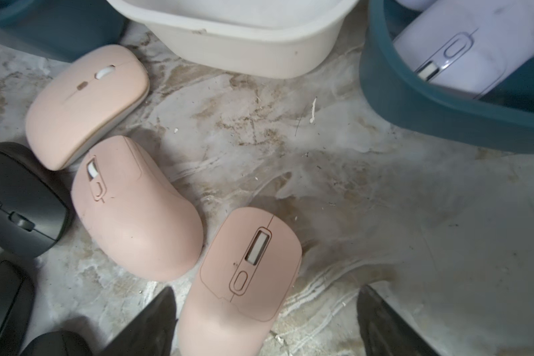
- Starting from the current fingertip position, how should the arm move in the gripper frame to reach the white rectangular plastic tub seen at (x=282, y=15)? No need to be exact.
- 0 inches to the right, 4 inches up and 6 inches forward.
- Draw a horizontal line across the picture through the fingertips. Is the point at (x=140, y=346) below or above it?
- Below.
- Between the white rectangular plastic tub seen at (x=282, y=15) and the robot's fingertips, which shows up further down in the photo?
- The robot's fingertips.
